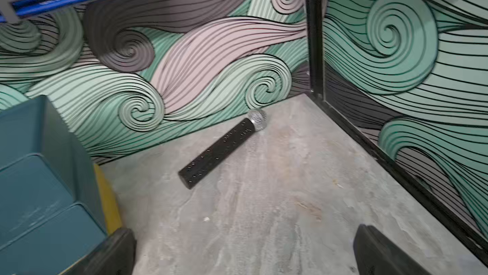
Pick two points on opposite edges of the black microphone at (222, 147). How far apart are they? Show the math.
True size ≈ 23.3 cm
Edge pixels: (182, 181), (265, 113)
Apparent size = sqrt((265 - 182)^2 + (181 - 113)^2) = 107 px
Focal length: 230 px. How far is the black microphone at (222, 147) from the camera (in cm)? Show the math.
Depth = focal length * true size / apparent size = 230 * 23.3 / 107 = 50.1 cm
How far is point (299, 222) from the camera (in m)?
0.34
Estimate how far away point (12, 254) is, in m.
0.24
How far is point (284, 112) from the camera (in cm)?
57.7
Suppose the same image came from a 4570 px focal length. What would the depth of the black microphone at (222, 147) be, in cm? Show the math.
Depth = focal length * true size / apparent size = 4570 * 23.3 / 107 = 995.1 cm
